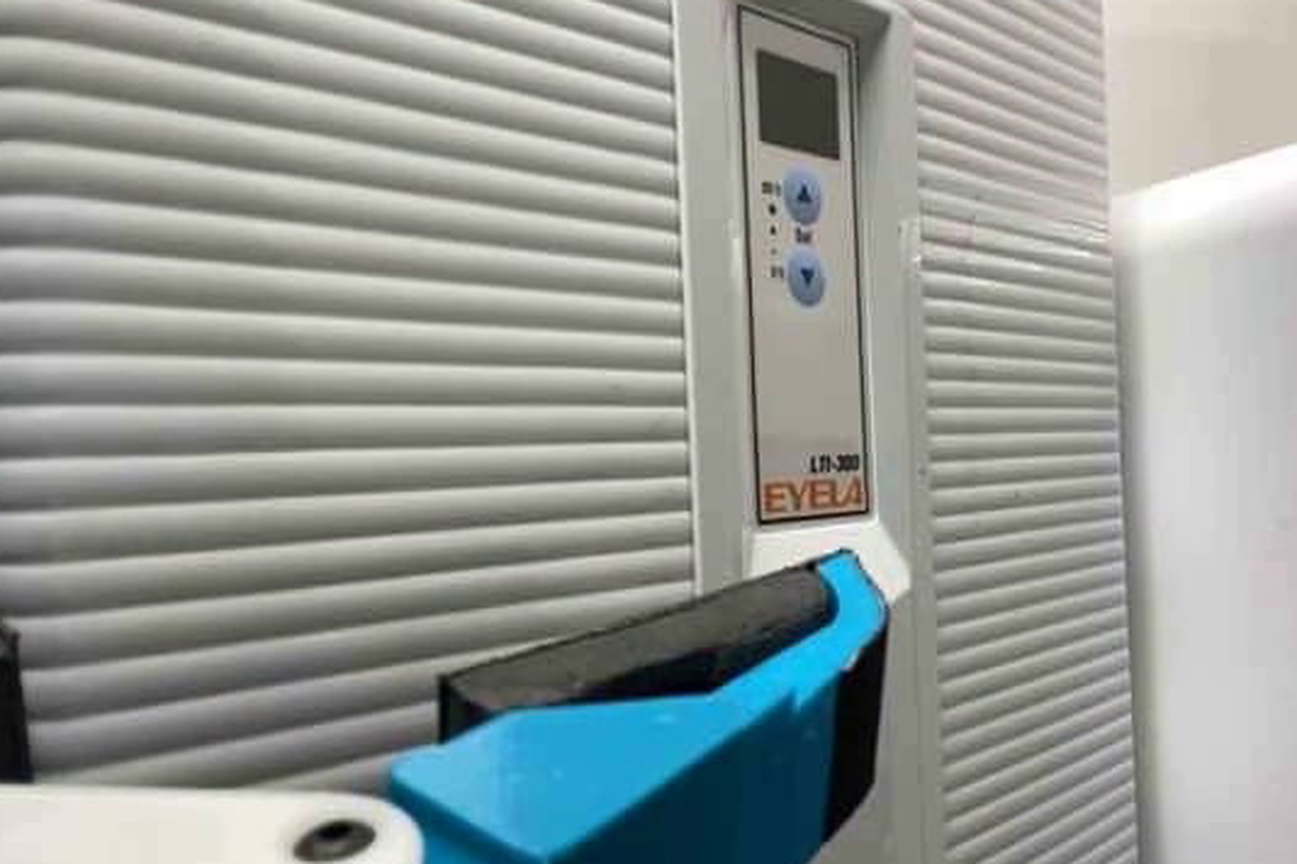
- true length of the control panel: 0.11 metres
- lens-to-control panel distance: 0.25 metres
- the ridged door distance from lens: 0.17 metres
